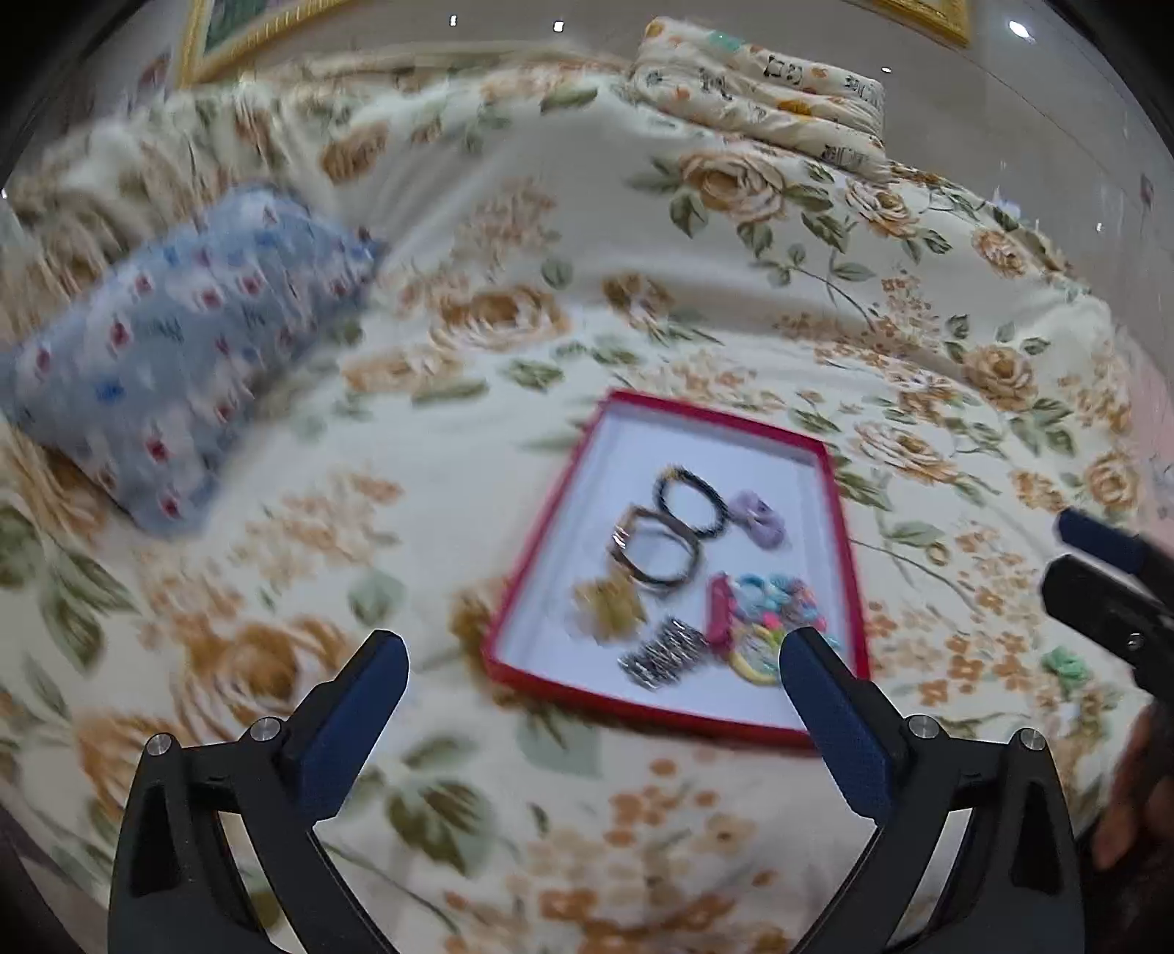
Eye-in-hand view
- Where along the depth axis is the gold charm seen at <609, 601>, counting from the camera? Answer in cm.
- 24.8cm
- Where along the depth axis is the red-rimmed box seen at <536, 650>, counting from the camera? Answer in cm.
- 24.4cm
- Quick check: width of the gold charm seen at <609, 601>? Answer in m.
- 0.032m
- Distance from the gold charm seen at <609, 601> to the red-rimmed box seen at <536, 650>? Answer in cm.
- 5.0cm
